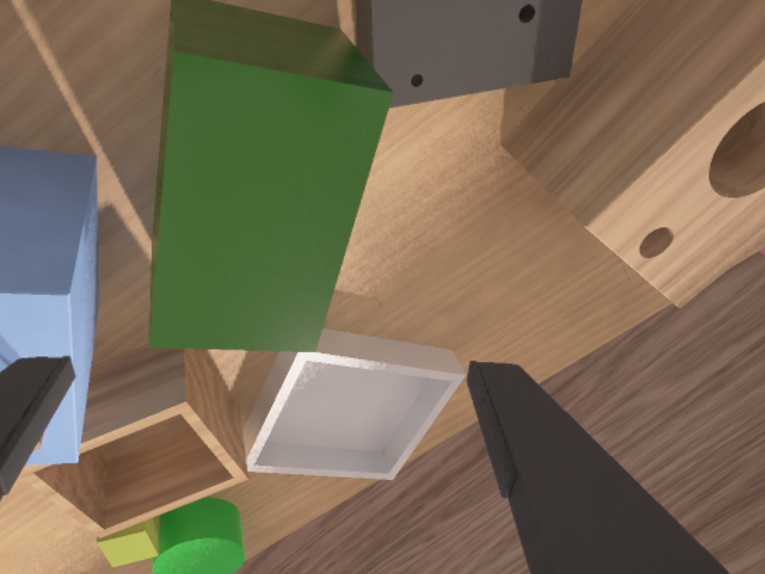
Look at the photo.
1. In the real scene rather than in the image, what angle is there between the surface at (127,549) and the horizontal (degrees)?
0 degrees.
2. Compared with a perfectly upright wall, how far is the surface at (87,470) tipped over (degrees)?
0 degrees.
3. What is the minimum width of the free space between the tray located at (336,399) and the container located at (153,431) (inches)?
0.3 in.
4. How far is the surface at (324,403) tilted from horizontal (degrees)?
0 degrees.
